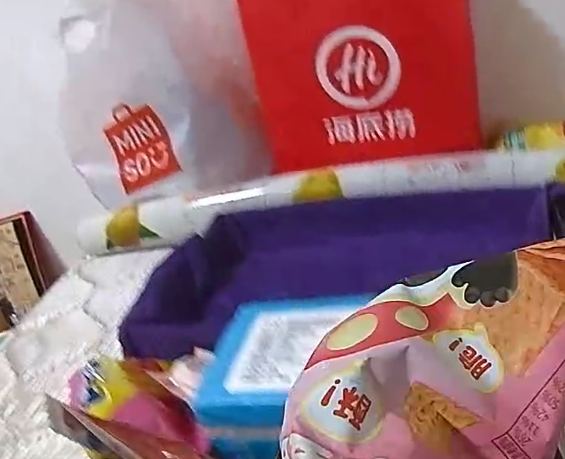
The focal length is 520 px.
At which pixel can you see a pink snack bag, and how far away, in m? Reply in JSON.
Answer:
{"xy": [445, 406], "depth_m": 0.081}

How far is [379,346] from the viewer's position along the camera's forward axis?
3.45 inches

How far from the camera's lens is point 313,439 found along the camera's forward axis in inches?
3.34

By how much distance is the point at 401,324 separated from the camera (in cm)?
9.1

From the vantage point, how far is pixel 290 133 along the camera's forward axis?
1.871 ft

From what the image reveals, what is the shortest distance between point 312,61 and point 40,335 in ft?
1.315

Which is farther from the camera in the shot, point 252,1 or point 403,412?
point 252,1

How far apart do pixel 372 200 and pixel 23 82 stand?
643mm

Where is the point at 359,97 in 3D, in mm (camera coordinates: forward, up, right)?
(521, 136, 74)

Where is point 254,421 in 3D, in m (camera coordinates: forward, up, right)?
(0.252, -0.095, -0.017)

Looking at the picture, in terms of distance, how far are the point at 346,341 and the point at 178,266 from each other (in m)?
0.388

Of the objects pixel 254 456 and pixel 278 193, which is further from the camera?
pixel 278 193

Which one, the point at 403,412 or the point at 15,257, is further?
the point at 15,257

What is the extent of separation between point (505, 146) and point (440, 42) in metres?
0.136

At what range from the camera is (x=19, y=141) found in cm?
84.1

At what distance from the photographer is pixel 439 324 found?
9.0 cm

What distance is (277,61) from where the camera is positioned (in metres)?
0.532

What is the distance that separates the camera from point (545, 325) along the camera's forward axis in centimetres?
8.4
